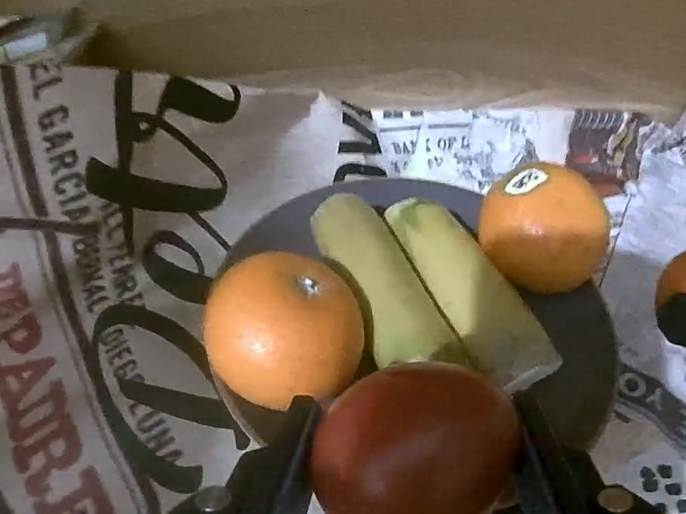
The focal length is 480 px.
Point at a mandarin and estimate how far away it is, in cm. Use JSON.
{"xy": [283, 321], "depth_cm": 16.0}
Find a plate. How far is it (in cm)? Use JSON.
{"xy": [579, 396], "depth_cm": 20.7}
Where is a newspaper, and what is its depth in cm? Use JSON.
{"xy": [44, 346], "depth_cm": 18.1}
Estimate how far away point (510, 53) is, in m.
0.314
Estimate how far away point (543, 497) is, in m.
0.081
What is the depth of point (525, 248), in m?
0.217
